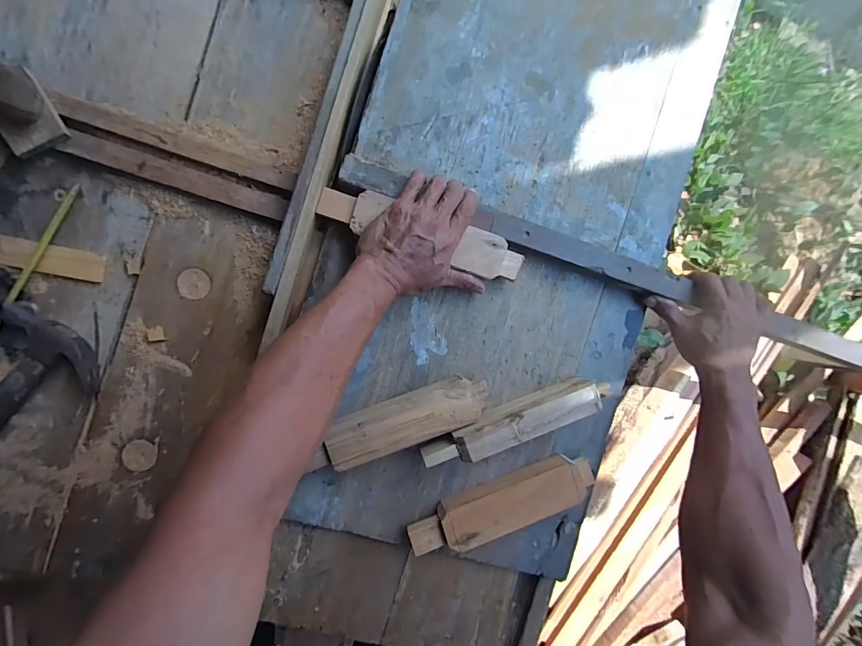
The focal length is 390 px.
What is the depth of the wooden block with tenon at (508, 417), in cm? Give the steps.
Endpoints: (423, 462), (618, 384)
Physical span ≈ 24.0 cm
Span in pixels = sqrt((618 - 423)^2 + (462 - 384)^2) = 210 px
Distance from the camera = focal length * physical span / span in pixels = 390 * 24.0 / 210 = 44.6 cm
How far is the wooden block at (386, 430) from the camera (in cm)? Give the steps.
Endpoints: (315, 454), (486, 392)
Physical span ≈ 20.4 cm
Span in pixels = sqrt((486 - 315)^2 + (454 - 392)^2) = 182 px
Distance from the camera = focal length * physical span / span in pixels = 390 * 20.4 / 182 = 43.7 cm
